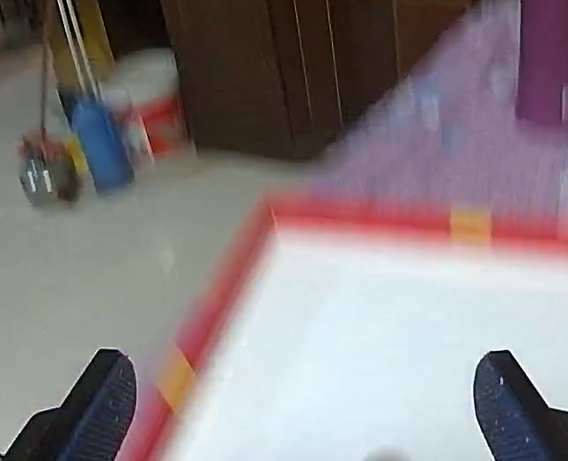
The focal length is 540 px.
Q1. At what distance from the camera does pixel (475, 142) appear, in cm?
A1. About 43.4 cm

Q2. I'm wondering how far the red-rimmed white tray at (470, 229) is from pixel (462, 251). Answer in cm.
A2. About 1.5 cm

